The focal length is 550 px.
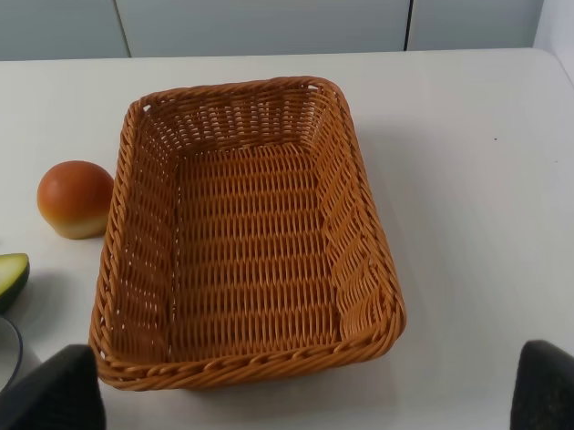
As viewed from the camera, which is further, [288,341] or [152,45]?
[152,45]

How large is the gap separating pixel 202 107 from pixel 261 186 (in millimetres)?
92

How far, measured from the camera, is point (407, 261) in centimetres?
44.9

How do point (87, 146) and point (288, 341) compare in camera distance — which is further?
point (87, 146)

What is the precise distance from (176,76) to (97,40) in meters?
0.22

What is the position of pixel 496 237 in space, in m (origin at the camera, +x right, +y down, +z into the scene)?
(0.174, 0.019, 0.460)

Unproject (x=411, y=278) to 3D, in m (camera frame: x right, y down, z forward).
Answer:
(0.099, 0.051, 0.439)

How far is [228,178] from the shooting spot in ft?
1.67

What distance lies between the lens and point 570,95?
22.57 inches

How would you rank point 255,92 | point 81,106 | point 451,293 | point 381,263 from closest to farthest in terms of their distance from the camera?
1. point 381,263
2. point 451,293
3. point 255,92
4. point 81,106

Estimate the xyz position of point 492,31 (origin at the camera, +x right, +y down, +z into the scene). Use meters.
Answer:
(0.262, -0.234, 0.711)

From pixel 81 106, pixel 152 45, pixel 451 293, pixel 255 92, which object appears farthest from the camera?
pixel 152 45

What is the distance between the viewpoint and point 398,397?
1.237ft

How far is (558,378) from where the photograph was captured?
3.96 inches

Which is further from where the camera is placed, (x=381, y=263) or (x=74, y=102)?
(x=74, y=102)

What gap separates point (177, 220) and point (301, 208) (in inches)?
4.26

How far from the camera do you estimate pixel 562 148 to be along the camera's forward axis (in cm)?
52.4

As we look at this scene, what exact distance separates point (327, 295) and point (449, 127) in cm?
24.0

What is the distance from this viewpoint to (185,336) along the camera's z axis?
0.40m

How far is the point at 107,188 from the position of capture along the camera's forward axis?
0.47 m

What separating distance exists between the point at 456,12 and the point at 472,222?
1.144ft

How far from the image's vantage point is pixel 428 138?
541 millimetres

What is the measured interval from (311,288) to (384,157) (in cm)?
17.1
